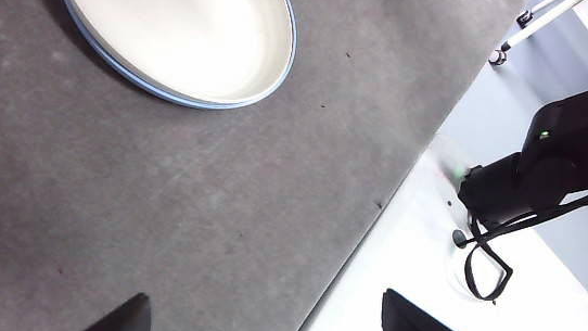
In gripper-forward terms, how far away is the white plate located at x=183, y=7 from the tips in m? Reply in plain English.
0.333 meters ahead.
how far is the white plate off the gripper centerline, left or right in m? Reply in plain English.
For the white plate: 0.071 meters to the left.
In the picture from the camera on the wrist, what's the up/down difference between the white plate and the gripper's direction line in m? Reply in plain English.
Looks like 0.068 meters up.
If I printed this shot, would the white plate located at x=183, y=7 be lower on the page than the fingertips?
No.
